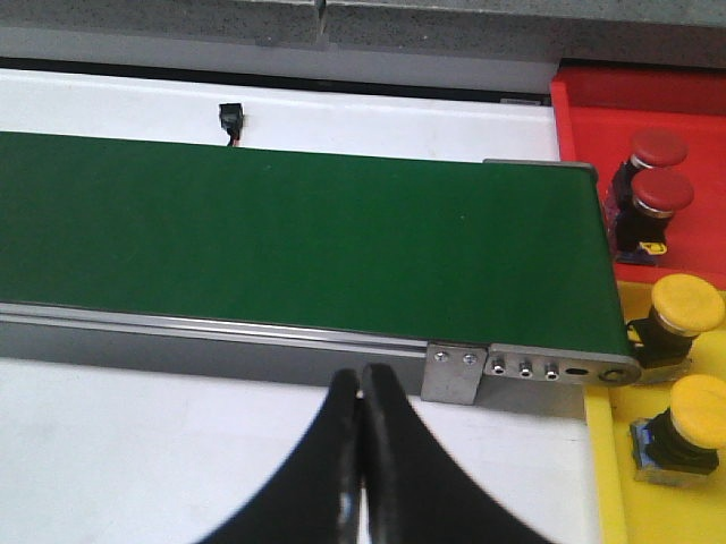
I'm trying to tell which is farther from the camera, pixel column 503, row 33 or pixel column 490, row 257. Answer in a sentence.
Given pixel column 503, row 33 and pixel column 490, row 257, the farther one from the lens is pixel column 503, row 33.

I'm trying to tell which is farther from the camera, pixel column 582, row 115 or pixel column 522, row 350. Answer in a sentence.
Given pixel column 582, row 115 and pixel column 522, row 350, the farther one from the lens is pixel column 582, row 115.

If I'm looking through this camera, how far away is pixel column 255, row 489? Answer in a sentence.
Seen from the camera, pixel column 255, row 489 lies at a depth of 0.326 m.

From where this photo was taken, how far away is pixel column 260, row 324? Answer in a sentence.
Along the camera's viewing axis, pixel column 260, row 324 is 0.315 m out.

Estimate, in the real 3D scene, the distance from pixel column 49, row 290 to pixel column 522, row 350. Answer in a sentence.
The actual distance between pixel column 49, row 290 and pixel column 522, row 350 is close to 0.272 m.

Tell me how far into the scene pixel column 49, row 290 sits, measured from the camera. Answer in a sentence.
The photo places pixel column 49, row 290 at a depth of 0.331 m.

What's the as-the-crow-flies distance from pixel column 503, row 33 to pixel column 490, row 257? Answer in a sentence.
In the real scene, pixel column 503, row 33 and pixel column 490, row 257 are separated by 0.248 m, point to point.

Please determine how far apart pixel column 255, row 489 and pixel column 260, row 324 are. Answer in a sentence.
The distance separating pixel column 255, row 489 and pixel column 260, row 324 is roughly 0.097 m.

